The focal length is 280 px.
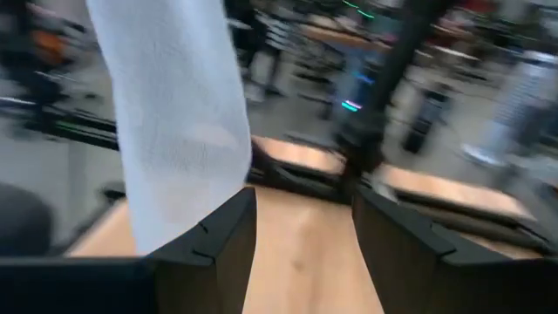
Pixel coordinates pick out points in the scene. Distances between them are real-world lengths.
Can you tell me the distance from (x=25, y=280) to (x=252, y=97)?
99.75 inches

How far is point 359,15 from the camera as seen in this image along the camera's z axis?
188.6cm

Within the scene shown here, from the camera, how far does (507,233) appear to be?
1.673 feet

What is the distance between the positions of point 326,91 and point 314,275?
2892 millimetres

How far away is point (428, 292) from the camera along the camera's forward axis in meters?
0.062

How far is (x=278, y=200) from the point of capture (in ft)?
1.639

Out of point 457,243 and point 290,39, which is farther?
point 290,39

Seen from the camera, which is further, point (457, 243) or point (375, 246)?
point (375, 246)

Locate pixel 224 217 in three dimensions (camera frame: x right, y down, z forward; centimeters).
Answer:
(-1.5, 1.7, 7.7)

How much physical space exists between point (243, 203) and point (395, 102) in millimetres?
405

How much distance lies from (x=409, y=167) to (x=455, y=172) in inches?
15.55

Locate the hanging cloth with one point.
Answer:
(174,113)

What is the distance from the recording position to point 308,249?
418mm

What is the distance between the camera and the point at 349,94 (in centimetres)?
194.5

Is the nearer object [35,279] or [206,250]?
[35,279]

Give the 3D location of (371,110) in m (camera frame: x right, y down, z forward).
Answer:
(0.146, -0.069, 0.439)

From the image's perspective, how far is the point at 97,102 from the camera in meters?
2.050

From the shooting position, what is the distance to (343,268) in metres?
0.400
